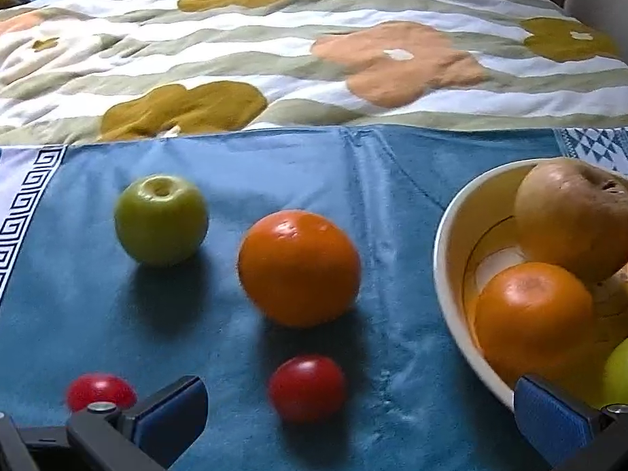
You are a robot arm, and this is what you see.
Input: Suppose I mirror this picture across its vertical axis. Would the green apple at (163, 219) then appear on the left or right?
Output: right
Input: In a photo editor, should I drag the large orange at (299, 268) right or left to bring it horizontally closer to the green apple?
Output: left
